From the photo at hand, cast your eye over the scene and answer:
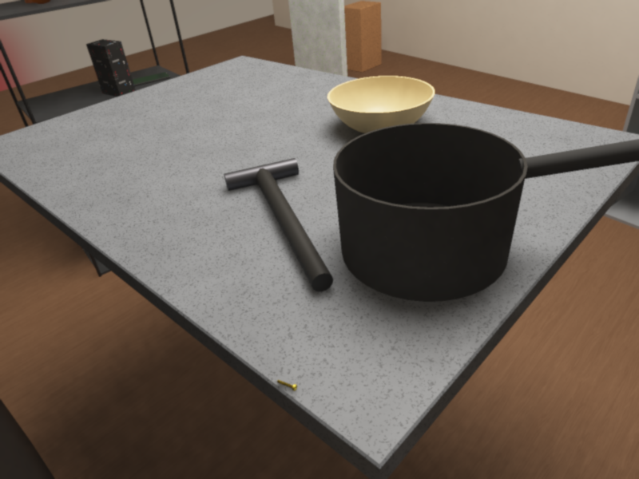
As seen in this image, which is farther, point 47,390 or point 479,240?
point 47,390

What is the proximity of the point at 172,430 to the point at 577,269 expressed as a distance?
140.7 centimetres

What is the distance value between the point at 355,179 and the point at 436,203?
0.412 ft

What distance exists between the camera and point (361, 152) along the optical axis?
23.64 inches

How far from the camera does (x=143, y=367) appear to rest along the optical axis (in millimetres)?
1515

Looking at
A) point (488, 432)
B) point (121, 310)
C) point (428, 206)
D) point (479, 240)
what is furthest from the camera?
point (121, 310)

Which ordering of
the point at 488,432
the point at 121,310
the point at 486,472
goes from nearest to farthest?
the point at 486,472 < the point at 488,432 < the point at 121,310

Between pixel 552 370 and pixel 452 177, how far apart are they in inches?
39.38

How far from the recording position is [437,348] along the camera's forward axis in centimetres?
46.3

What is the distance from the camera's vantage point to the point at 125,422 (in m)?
1.357

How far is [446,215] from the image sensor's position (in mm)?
450

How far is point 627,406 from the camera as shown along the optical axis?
127.5cm

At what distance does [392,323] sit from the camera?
0.494 m

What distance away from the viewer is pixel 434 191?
2.143ft

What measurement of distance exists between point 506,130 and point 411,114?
0.559ft

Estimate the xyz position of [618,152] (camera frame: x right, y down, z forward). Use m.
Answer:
(0.292, -0.085, 0.484)

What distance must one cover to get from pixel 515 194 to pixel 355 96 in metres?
0.529

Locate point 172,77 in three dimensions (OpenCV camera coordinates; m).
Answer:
(-0.547, -0.600, 1.841)

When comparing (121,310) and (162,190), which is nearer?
(162,190)

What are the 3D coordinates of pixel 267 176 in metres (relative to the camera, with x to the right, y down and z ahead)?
(-0.075, -0.091, 0.718)

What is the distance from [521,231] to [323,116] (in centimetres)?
48.8

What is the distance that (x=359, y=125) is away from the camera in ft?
2.725
